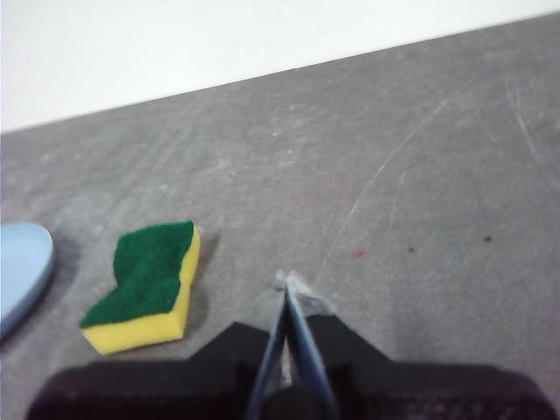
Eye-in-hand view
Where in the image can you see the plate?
(19, 271)
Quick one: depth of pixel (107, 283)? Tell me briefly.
About 348 mm.
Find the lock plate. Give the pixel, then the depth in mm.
No lock plate in view, so I can't say.
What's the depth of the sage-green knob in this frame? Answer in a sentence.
I can't see the sage-green knob here.
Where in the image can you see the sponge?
(150, 284)
